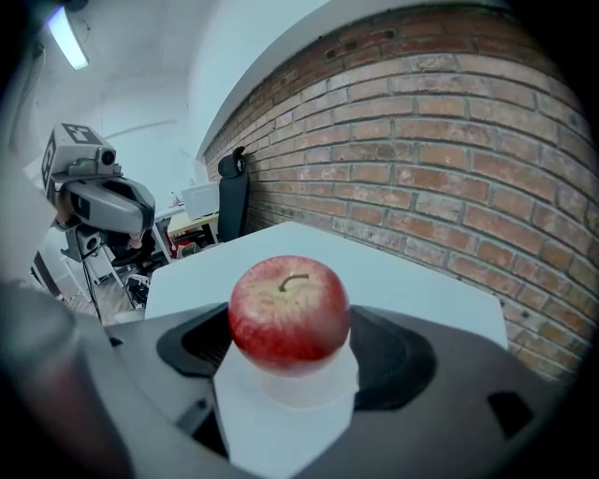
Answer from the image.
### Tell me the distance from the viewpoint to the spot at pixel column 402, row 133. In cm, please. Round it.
24 cm

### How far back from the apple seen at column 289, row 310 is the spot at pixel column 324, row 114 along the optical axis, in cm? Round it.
30 cm

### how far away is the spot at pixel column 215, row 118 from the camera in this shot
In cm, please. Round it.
71 cm

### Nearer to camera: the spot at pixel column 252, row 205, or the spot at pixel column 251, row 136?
the spot at pixel column 251, row 136

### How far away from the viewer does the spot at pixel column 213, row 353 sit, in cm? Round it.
6 cm

